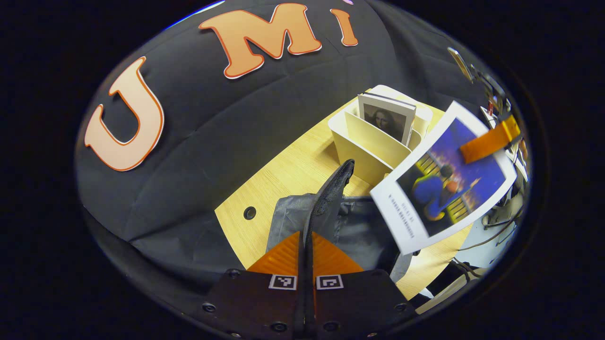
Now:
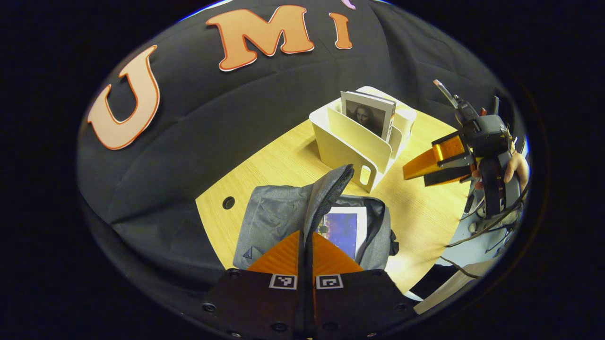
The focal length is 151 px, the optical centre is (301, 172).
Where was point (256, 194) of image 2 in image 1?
[281, 206]
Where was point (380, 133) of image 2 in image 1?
[400, 138]
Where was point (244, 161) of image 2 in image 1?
[261, 169]
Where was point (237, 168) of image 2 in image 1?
[254, 177]
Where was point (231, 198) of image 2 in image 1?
[252, 208]
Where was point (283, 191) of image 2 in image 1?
[306, 199]
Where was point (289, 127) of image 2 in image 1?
[303, 131]
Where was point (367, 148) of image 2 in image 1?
[386, 153]
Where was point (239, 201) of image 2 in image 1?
[261, 211]
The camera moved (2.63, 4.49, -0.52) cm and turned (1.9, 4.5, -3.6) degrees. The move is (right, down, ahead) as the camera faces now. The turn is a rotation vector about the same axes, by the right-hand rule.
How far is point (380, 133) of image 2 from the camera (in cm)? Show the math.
Match in image 1: (400, 138)
Lens distortion: too large to triangulate
Depth by eye ≈ 37.3 cm
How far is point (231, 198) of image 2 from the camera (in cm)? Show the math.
Match in image 1: (252, 208)
Lens distortion: too large to triangulate
Depth by eye ≈ 49.3 cm
